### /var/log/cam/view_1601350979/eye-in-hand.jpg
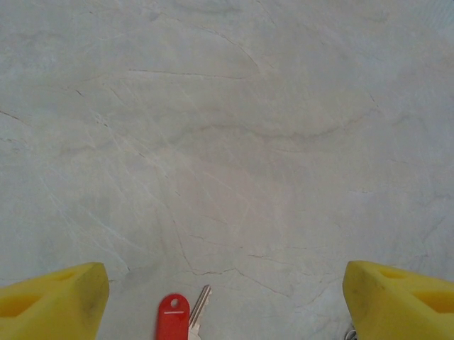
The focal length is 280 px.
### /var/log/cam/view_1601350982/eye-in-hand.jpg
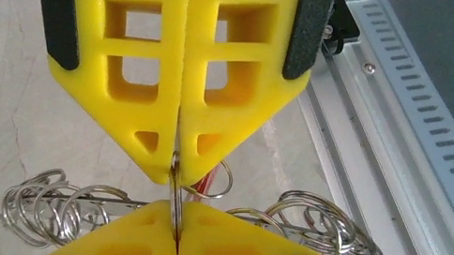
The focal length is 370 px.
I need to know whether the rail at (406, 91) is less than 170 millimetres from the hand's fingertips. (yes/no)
no

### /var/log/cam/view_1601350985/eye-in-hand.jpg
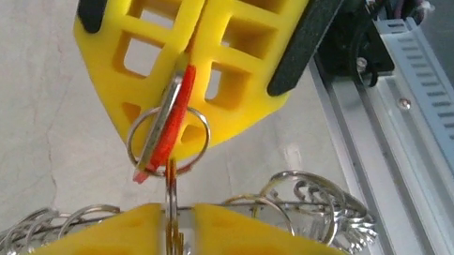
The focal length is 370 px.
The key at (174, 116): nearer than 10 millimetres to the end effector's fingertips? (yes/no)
no

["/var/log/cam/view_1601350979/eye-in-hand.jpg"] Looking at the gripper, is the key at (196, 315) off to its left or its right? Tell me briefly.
Going by the photo, left.

